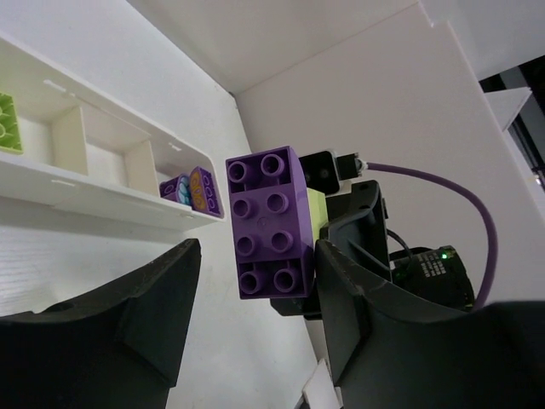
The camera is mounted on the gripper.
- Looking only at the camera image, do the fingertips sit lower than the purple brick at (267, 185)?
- yes
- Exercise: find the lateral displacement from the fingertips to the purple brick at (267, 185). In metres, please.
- right by 0.003 metres
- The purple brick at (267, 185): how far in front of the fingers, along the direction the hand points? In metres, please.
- roughly 0.020 metres
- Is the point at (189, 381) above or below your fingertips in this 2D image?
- below
